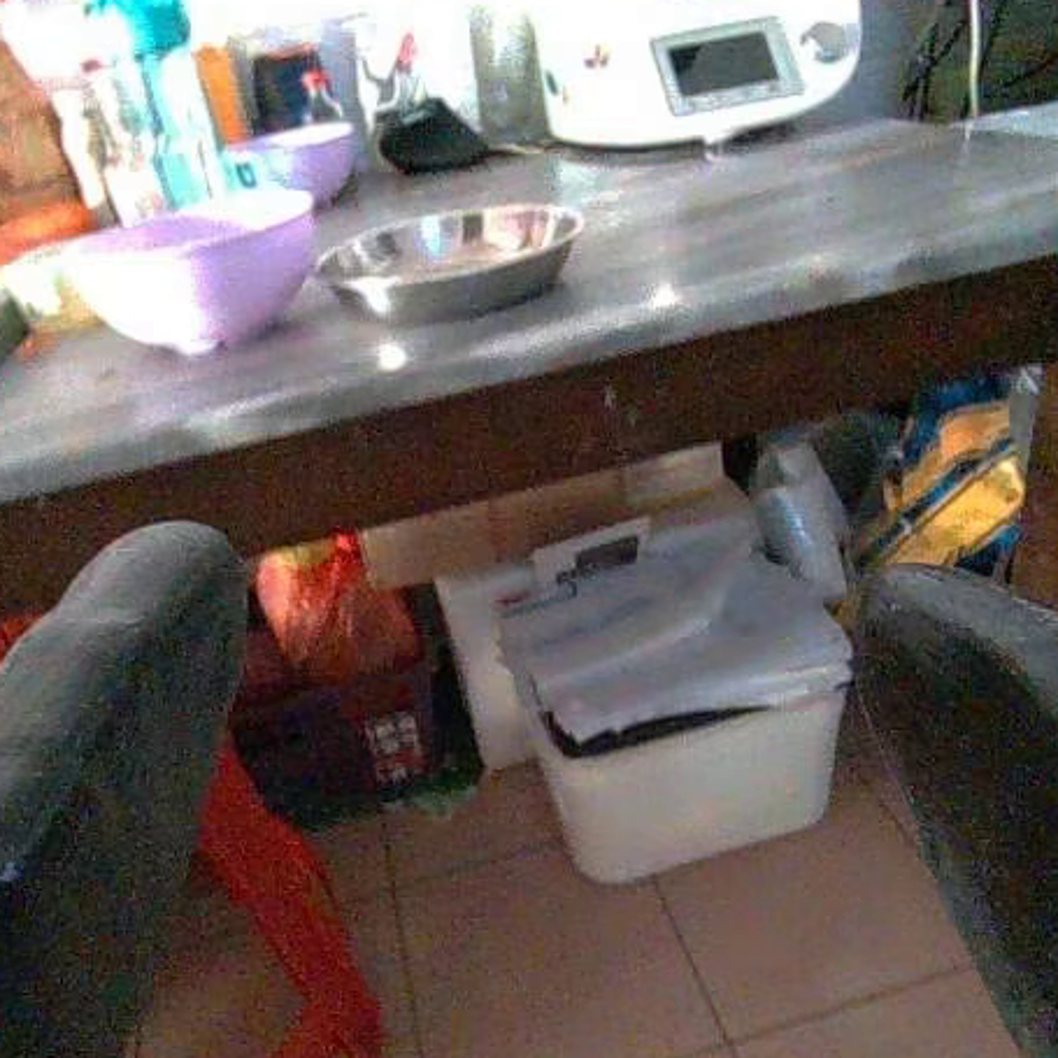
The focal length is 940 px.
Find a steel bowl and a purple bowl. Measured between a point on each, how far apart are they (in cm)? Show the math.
Steel bowl: at (387, 287), depth ≈ 48.8 cm
Purple bowl: at (196, 280), depth ≈ 48.6 cm
Difference in the image plane ≈ 9.9 cm
Depth difference = 48.8 - 48.6 = 0.2 cm
Distance = sqrt(difference in the image plane^2 + depth difference^2) = sqrt(9.9^2 + 0.2^2) = 9.9 cm
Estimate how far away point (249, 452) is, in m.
0.462
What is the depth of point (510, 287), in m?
0.492
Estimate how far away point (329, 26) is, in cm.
97.7
